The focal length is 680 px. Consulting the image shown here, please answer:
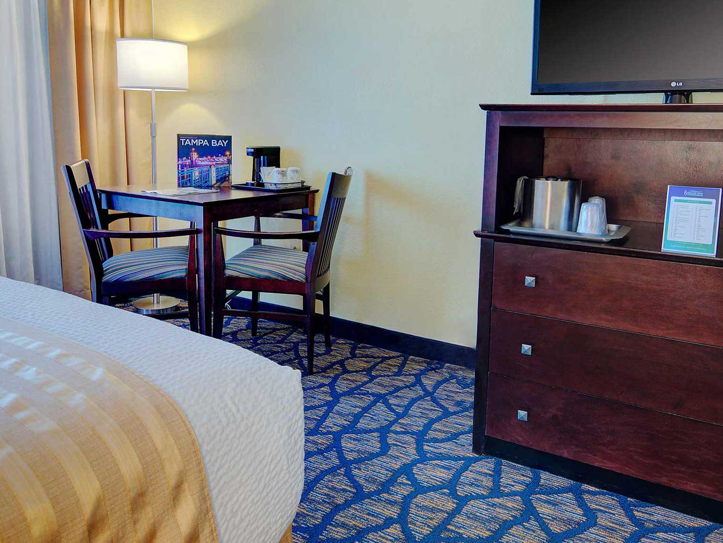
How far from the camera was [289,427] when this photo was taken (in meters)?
1.38

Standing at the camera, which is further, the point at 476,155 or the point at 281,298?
the point at 281,298

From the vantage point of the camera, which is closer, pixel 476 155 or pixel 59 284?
pixel 476 155

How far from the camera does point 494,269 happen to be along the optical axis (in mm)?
2328

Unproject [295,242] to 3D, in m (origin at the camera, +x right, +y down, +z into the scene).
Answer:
(-0.37, -0.16, 3.94)

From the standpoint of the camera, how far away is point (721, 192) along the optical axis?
201cm

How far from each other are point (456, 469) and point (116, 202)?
7.14ft

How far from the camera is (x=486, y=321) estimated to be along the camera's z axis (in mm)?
2372

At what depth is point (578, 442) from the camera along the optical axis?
222cm

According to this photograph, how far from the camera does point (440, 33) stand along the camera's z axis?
3.18 m

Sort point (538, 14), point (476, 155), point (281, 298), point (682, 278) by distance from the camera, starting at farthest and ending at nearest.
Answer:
point (281, 298)
point (476, 155)
point (538, 14)
point (682, 278)

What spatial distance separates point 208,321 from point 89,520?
2144mm

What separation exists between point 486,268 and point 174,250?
5.85 feet

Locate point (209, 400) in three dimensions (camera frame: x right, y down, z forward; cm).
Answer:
(-27, 23, 122)

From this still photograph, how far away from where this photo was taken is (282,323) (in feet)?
13.2

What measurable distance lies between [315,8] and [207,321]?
175cm

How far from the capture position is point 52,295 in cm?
171

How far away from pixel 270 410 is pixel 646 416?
1323mm

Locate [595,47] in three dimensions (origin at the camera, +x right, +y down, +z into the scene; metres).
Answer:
(0.82, -0.78, 2.33)

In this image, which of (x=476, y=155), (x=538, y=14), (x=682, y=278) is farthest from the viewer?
(x=476, y=155)

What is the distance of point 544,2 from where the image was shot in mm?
2410

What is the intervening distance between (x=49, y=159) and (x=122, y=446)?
11.0 feet

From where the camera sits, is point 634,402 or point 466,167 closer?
point 634,402
